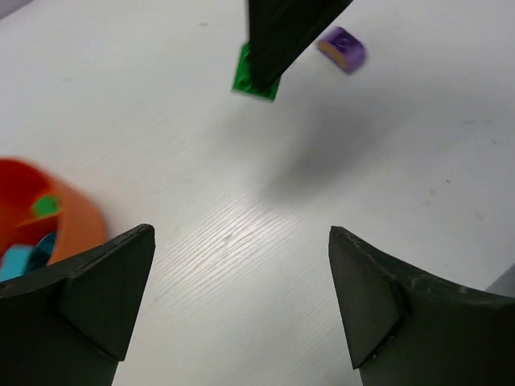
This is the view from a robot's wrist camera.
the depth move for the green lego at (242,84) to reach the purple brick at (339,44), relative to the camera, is farther
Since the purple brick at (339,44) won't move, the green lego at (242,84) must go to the right in the image to meet it.
